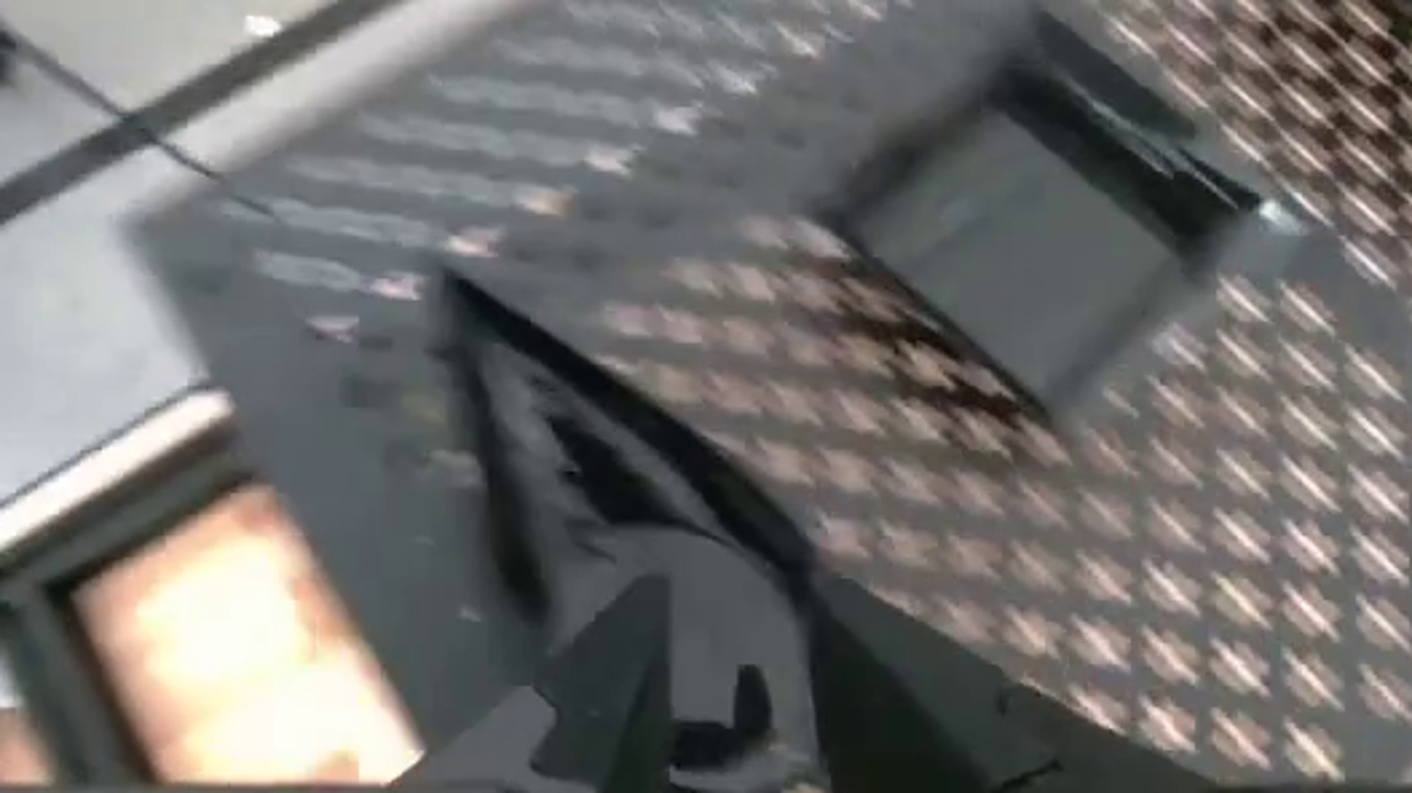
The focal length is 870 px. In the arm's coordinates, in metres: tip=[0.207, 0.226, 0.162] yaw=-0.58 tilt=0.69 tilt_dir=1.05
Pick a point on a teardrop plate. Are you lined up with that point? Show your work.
Teardrop plate: pixel (580, 475)
Where the gripper would land if lowered straight down: (741, 642)
Offset right in the image ~ -0.026 m
Offset up in the image ~ 0.031 m
Image right, in the arm's axes = (cos(yaw), sin(yaw)) = (cos(-0.58), sin(-0.58)) = (0.836, -0.548)
Image up, in the arm's axes = (-sin(yaw), cos(yaw)) = (0.548, 0.836)
Move = offset right * image right + offset up * image up = -0.026 * (0.836, -0.548) + 0.031 * (0.548, 0.836) = (-0.005, 0.040) m
Goal = tip + move = (0.207, 0.226) + (-0.005, 0.040) = (0.202, 0.266) m
Distance to move = sqrt((-0.005)**2 + 0.040**2) = 0.040 m
Lined up (within 0.02 m)? 0.040 >= 0.02, so no
